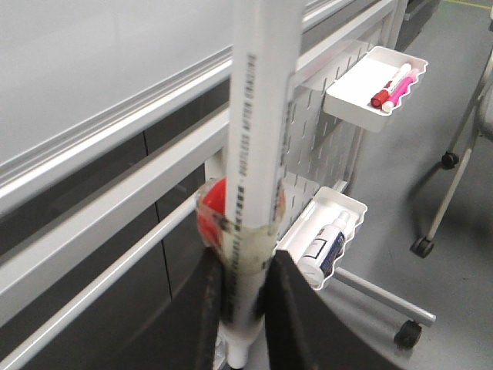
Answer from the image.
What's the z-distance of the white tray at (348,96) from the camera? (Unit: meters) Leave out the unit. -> 0.505
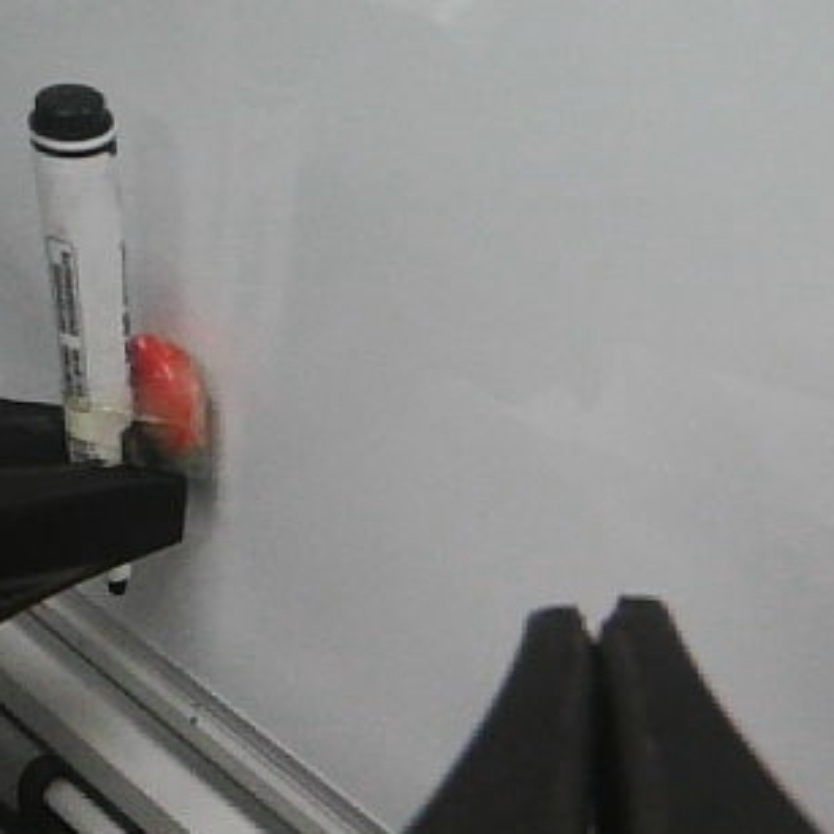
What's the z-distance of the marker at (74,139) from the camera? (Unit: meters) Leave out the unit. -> 0.274
